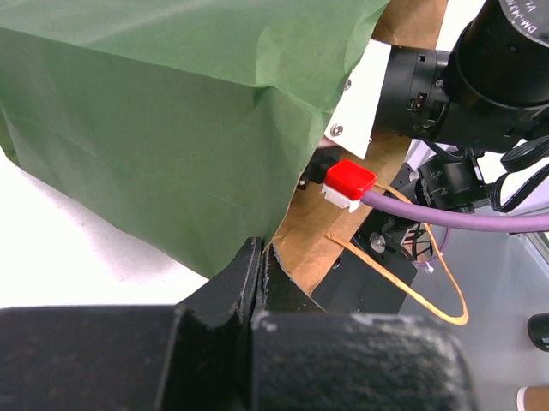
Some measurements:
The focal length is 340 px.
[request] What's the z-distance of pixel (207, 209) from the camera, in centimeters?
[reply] Somewhere near 15.2 centimeters.
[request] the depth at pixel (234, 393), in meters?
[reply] The camera is 0.066 meters from pixel (234, 393).
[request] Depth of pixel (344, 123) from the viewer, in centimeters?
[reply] It's 14.8 centimeters away.
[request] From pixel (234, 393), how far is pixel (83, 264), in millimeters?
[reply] They're about 279 millimeters apart.
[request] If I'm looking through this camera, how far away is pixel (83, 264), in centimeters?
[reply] Around 29.5 centimeters.
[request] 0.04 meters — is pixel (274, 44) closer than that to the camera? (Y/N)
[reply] N
